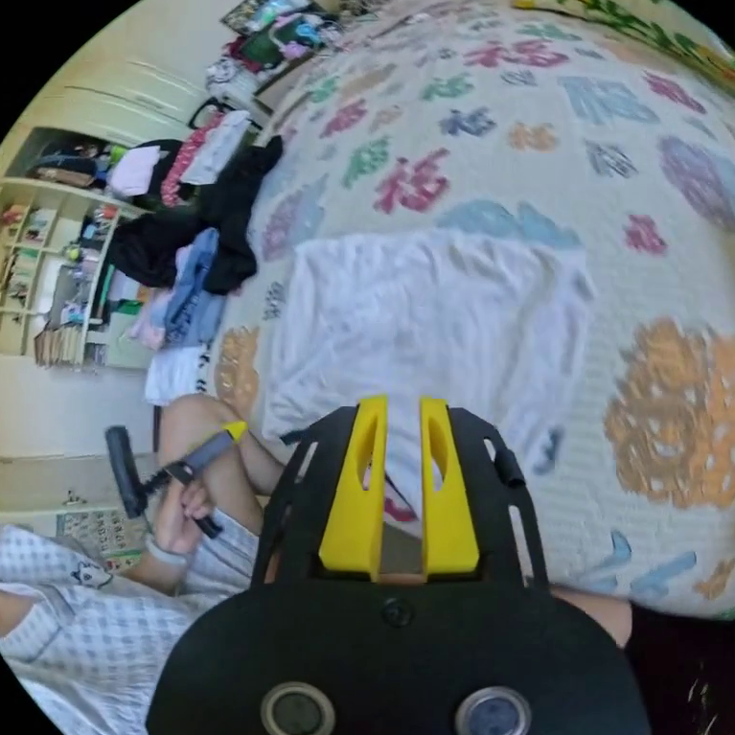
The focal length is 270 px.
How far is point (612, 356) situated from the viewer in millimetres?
167

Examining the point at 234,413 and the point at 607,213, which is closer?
the point at 607,213

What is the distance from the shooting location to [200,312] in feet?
1.825

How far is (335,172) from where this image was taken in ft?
1.359

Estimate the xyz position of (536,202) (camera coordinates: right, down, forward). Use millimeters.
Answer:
(167, -179, 220)

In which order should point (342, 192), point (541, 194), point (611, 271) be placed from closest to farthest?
point (611, 271) < point (541, 194) < point (342, 192)

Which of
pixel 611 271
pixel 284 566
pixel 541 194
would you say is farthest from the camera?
pixel 541 194

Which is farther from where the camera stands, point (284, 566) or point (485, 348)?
point (485, 348)

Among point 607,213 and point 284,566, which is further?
point 607,213

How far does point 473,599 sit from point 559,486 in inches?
8.03

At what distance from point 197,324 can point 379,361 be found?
0.488m

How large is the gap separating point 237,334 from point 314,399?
0.275 meters

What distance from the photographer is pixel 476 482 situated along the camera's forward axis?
70mm

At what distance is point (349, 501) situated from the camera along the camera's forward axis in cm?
6.9

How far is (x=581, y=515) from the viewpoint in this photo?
15.7cm

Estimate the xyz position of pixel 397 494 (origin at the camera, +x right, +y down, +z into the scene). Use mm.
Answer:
(31, 139, 273)

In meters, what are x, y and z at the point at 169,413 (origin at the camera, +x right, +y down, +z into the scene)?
(-0.366, 0.070, 0.420)

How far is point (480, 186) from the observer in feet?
0.843

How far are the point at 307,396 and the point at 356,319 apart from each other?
0.119 meters

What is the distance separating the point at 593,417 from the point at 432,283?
203 millimetres

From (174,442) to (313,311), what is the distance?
0.325 metres

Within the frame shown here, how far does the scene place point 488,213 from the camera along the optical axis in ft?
0.818

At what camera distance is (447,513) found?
2.47 inches
